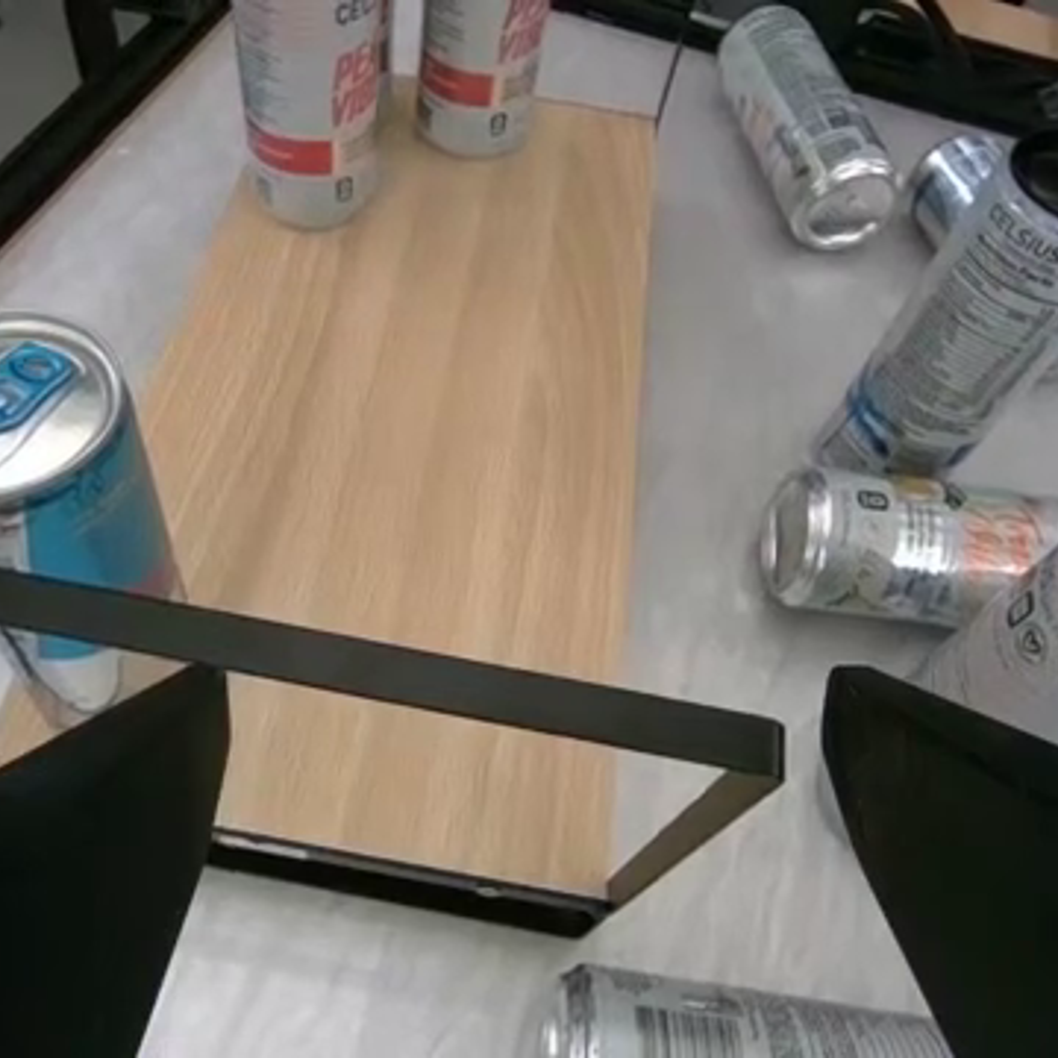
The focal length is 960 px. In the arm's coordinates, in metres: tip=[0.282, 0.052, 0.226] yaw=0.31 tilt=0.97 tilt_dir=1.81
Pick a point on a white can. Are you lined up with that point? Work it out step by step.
White can: at (301, 98)
Going straight down, the gripper lands at: (398, 1023)
Error right in the image ≈ -0.050 m
Error up in the image ≈ 0.312 m
Image right, in the arm's axes = (cos(yaw), sin(yaw)) = (cos(0.31), sin(0.31)) = (0.952, 0.305)
Image up, in the arm's axes = (-sin(yaw), cos(yaw)) = (-0.305, 0.952)
Move = error right · image right + error up · image up = -0.050 · (0.952, 0.305) + 0.312 · (-0.305, 0.952) = (-0.143, 0.282) m
Goal = tip + move = (0.282, 0.052) + (-0.143, 0.282) = (0.139, 0.334) m
Length of the move = √((-0.143)² + 0.282²) = 0.316 m
Lined up (within 0.02 m)? 0.316 ≥ 0.02, so no
